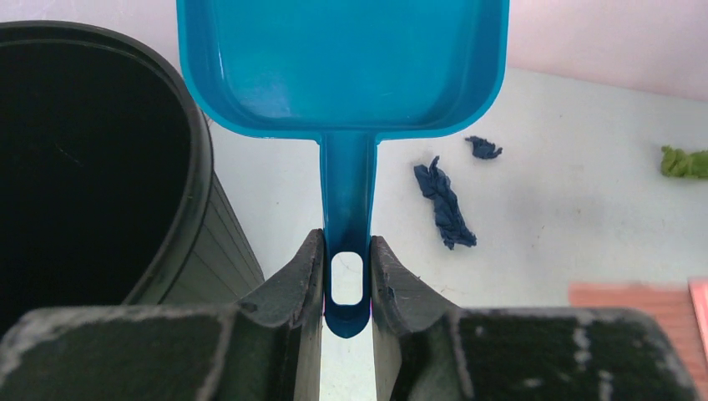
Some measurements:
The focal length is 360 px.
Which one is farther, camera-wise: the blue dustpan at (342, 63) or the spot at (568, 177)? the spot at (568, 177)
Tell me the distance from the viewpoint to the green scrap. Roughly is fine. 46 centimeters
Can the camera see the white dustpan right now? no
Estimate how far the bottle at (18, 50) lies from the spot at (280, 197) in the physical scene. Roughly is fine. not in view
